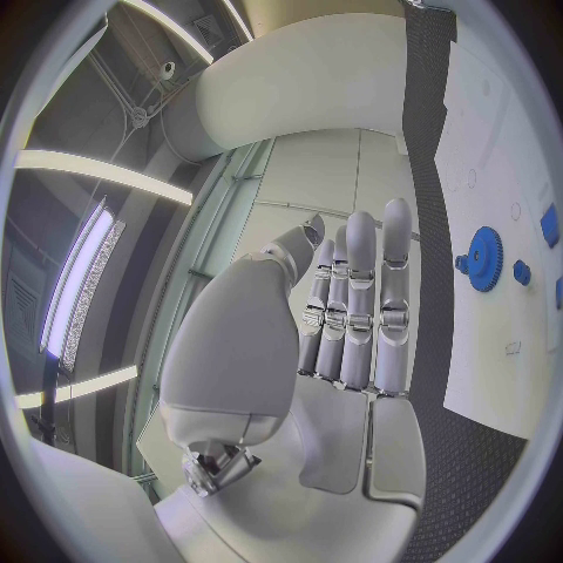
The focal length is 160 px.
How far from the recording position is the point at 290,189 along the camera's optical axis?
126.6 centimetres

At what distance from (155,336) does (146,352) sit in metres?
0.187

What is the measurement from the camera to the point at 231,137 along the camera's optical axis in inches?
51.36

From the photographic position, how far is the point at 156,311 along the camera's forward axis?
1.405m

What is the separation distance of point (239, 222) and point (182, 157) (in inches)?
43.25

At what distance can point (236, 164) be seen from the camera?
6.472 feet

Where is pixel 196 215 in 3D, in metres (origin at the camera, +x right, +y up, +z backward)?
(-1.039, 0.653, -1.669)

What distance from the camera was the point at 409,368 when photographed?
2.443ft

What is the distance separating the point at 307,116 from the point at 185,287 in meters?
1.869

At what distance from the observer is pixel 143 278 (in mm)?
1372

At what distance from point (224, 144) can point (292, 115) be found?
81.3cm

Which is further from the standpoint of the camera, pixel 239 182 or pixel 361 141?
pixel 239 182

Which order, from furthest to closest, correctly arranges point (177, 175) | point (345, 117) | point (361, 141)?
point (177, 175) → point (361, 141) → point (345, 117)

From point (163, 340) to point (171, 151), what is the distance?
1.803 metres

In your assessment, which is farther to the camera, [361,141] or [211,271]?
[211,271]

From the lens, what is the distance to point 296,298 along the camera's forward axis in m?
0.927

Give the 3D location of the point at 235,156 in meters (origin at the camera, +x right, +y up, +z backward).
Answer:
(-0.689, 1.442, -1.932)

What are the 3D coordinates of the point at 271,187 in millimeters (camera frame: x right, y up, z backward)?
(-111, 697, -1337)

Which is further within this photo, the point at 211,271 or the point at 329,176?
the point at 211,271

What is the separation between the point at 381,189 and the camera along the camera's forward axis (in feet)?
3.398

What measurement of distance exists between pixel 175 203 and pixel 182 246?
1.524ft

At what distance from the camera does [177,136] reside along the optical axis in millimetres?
1272

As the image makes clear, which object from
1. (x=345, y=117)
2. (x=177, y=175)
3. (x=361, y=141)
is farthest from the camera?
(x=177, y=175)
